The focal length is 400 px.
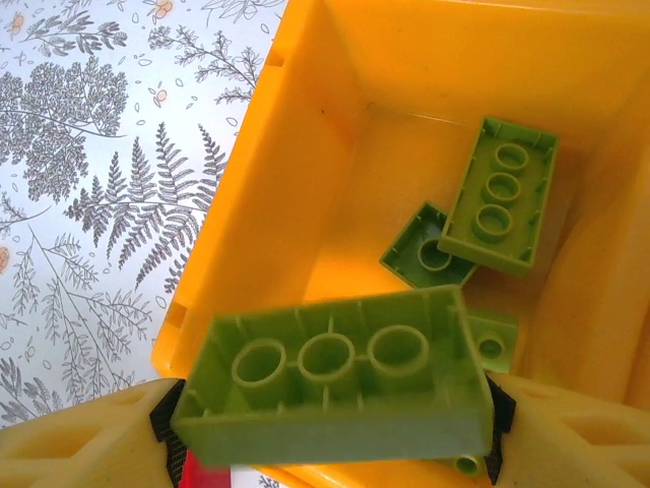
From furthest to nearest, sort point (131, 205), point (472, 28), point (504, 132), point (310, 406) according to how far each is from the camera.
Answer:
point (131, 205)
point (504, 132)
point (472, 28)
point (310, 406)

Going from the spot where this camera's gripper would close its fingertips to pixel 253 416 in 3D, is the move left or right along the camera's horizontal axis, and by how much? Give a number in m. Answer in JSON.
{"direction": "left", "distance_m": 0.017}

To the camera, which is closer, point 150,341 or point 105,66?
point 150,341

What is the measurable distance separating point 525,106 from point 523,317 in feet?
0.271

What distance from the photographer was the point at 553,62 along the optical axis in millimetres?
122

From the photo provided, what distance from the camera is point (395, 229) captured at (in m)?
0.184

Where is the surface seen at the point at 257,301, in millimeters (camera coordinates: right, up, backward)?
(-26, -21, -146)

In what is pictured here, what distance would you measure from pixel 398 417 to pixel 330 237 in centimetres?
12.0

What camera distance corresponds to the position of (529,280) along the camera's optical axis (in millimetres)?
162

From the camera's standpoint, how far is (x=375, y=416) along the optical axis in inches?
3.08

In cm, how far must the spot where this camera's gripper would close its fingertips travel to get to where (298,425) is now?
1.4

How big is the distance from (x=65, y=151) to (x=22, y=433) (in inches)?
10.17

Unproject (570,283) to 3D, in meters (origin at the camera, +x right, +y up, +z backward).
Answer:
(0.079, -0.013, -0.128)

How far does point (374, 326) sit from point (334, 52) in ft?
0.337

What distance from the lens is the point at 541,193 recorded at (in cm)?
14.2

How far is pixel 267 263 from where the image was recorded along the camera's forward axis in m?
0.146

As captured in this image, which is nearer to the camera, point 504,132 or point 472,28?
point 472,28

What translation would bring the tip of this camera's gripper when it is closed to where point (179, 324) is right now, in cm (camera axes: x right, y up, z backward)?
(-4.8, 1.0, -3.0)

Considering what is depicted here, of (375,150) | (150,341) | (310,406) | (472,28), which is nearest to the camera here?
(310,406)

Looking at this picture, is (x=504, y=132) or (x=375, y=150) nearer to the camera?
(x=504, y=132)

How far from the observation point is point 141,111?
0.253m

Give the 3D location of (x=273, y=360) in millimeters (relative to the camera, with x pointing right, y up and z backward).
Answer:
(-13, -28, -96)

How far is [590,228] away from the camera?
12.4 cm

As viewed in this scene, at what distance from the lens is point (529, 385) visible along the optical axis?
0.082 m

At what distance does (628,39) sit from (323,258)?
0.133 meters

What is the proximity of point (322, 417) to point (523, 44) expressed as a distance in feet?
0.391

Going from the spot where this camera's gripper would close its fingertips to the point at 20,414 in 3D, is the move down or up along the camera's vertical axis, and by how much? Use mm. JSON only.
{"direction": "down", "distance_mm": 68}
